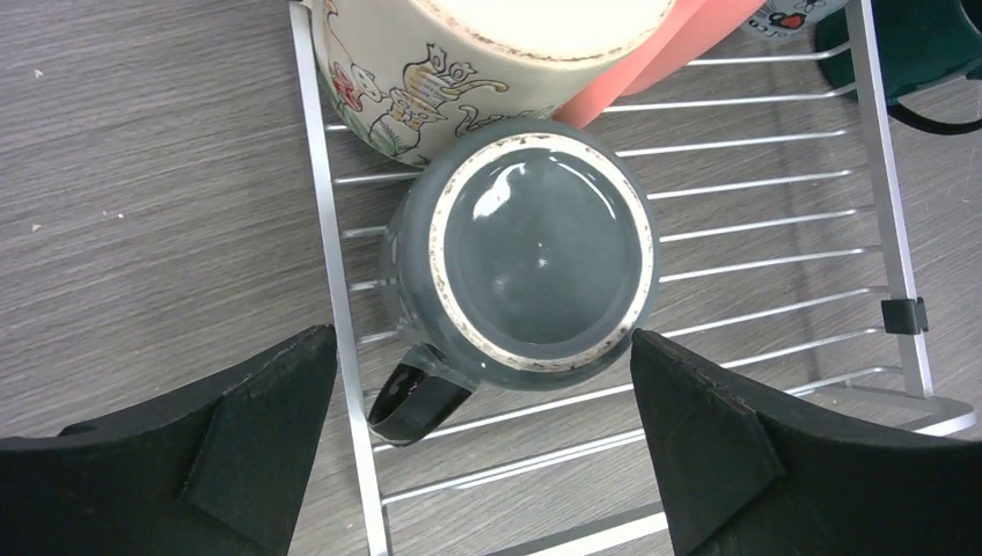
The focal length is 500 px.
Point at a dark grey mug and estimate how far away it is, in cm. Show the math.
Pixel: (520, 260)
Endpoints: (449, 148), (536, 389)
Span in the image = √((536 − 449)² + (389 − 148)²) = 256 px
Physical span ≈ 7.4 cm
Depth = focal length × physical span / span in the image = 500 × 7.4 / 256 = 14.5 cm
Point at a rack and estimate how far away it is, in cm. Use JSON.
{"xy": [622, 527], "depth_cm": 19.0}
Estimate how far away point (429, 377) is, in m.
0.16
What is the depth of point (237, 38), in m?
0.25
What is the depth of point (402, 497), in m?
0.24
